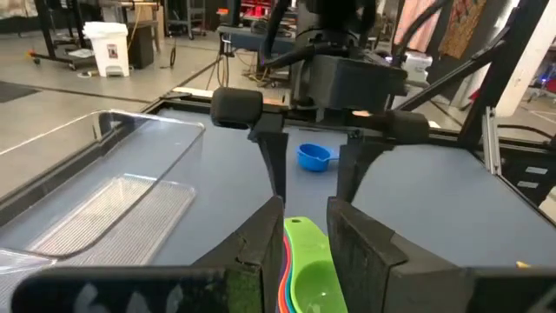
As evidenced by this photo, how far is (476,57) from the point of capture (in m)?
0.601

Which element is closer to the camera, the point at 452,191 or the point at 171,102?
the point at 452,191

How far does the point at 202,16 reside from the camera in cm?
510.4

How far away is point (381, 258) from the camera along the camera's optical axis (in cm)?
6.2

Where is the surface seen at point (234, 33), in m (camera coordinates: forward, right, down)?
(1.085, -0.180, -0.487)

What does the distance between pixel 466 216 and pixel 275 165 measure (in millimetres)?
371

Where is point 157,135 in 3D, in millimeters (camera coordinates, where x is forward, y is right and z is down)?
(416, -182, -36)

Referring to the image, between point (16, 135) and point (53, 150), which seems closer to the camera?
point (53, 150)

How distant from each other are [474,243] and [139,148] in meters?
0.534

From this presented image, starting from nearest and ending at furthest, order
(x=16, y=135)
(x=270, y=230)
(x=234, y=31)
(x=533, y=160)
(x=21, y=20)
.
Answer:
(x=270, y=230) → (x=533, y=160) → (x=234, y=31) → (x=16, y=135) → (x=21, y=20)

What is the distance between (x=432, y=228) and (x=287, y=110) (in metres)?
0.307

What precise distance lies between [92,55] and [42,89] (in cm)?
108.8

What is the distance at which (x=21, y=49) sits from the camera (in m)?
4.291

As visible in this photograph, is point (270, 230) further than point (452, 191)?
No

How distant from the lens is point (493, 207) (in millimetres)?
478

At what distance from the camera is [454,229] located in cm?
41.0

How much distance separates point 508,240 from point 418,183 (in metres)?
0.156

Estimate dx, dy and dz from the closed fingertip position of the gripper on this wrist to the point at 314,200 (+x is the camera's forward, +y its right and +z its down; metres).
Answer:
(0.325, 0.043, 0.044)

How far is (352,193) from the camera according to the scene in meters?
0.260

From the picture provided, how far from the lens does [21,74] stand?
3.422 meters

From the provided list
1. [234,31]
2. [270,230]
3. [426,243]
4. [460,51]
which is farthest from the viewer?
[460,51]

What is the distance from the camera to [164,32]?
5.126m

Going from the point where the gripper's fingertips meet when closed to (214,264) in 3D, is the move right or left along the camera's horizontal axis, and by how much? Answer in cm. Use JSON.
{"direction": "left", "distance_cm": 2.4}

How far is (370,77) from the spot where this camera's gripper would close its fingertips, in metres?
0.112

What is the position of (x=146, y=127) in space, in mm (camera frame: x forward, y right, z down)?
(413, -197, -47)

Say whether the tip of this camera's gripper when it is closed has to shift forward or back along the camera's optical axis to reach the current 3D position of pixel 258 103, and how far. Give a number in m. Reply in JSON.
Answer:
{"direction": "forward", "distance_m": 0.118}

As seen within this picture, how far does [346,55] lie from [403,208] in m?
0.304
